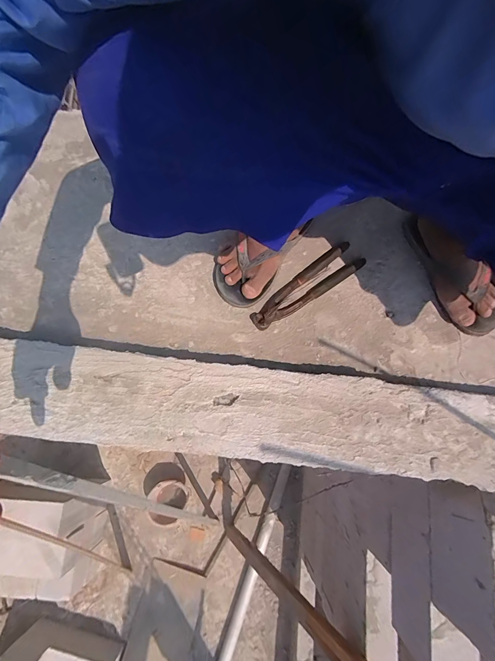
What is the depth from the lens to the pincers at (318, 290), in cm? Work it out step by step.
Edges: (252, 322), (348, 246)
Physical size across the line of sight ~ 21.4 cm
Size in pixels = sqrt((348 - 252)**2 + (322 - 246)**2) = 122 px
Focal length ~ 330 px
Distance = focal length * physical size / size in pixels = 330 * 21.4 / 122 = 57.9 cm
